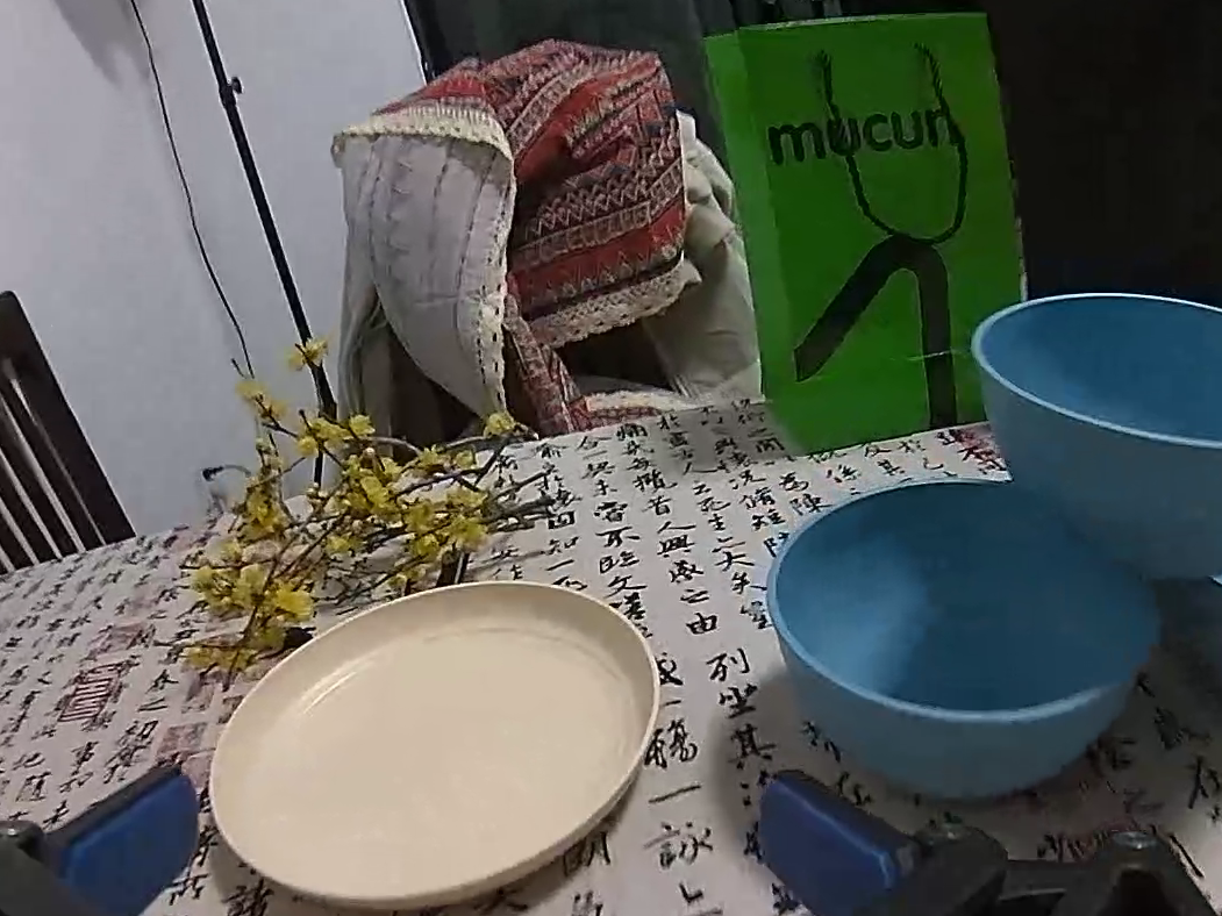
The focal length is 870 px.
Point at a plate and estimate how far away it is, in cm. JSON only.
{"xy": [450, 737], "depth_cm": 39.3}
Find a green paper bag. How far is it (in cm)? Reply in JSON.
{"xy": [863, 128], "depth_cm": 42.8}
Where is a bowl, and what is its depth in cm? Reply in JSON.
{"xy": [959, 643], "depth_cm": 33.7}
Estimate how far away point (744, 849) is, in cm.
29.7
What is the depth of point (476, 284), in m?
0.92
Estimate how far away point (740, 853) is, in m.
0.30
